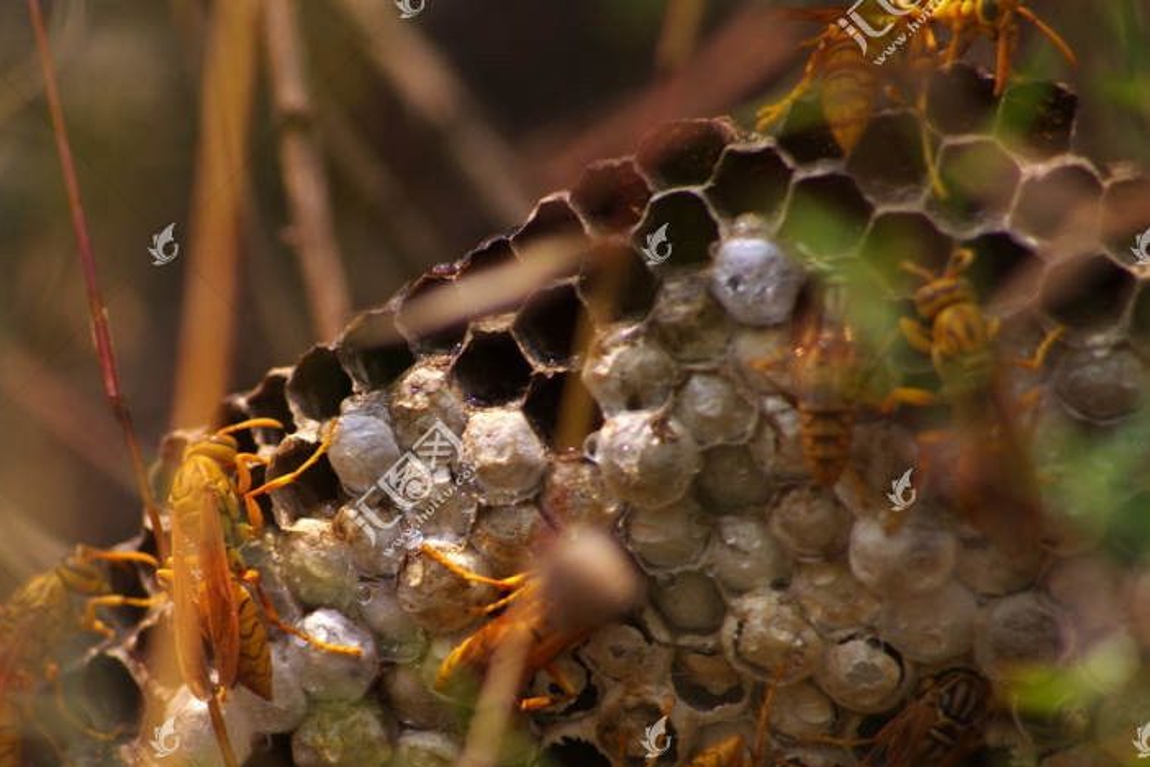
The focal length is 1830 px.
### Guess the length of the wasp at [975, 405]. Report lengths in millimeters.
Around 19 mm.

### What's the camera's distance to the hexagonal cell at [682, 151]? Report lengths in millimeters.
Around 122 mm.

